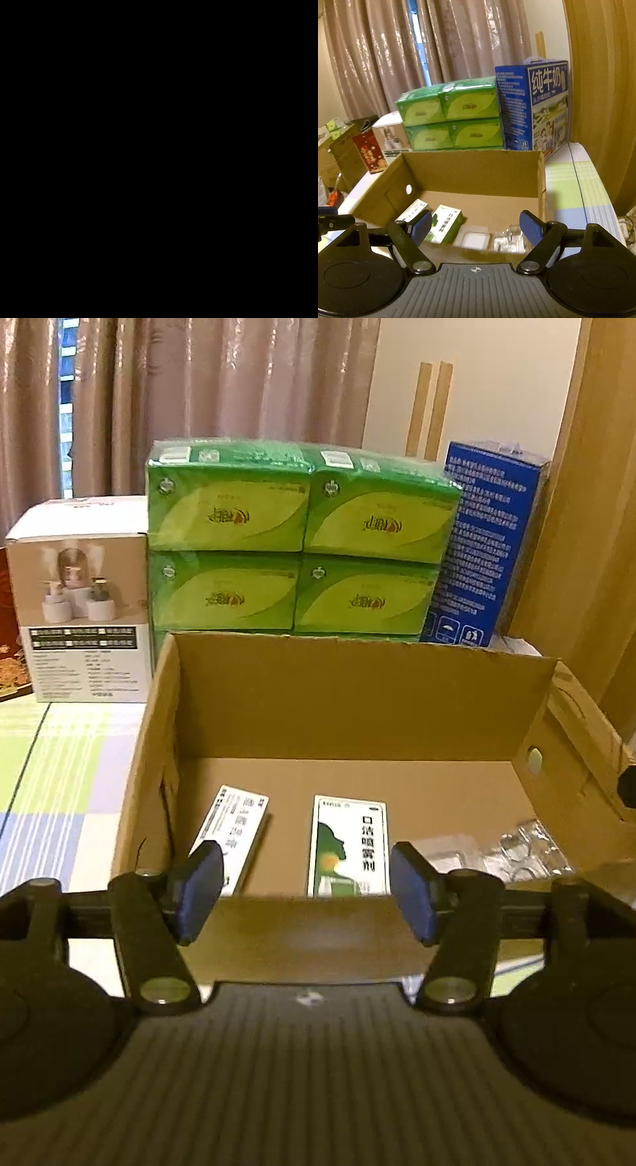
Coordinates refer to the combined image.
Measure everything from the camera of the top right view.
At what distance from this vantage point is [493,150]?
360 mm

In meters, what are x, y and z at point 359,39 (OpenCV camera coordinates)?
(-1.025, -1.070, 1.092)

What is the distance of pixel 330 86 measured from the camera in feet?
4.530

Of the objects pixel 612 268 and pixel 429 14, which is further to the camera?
pixel 429 14

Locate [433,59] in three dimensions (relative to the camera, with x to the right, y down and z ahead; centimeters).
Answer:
(-31.9, -73.8, 118.4)

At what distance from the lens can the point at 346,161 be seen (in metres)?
1.035

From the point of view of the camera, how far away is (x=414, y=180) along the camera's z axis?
478 millimetres

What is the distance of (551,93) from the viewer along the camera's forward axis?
1.373 ft

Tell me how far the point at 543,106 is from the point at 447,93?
227 millimetres

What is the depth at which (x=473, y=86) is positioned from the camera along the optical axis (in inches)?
15.32

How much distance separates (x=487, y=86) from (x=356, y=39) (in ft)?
5.166

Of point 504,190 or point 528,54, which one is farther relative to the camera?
point 528,54

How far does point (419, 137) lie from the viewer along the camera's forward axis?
498mm

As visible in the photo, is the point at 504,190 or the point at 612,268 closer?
the point at 612,268

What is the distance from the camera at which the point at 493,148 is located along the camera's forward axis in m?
0.474

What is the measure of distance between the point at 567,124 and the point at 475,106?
0.324m

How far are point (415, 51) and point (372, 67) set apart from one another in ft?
1.435
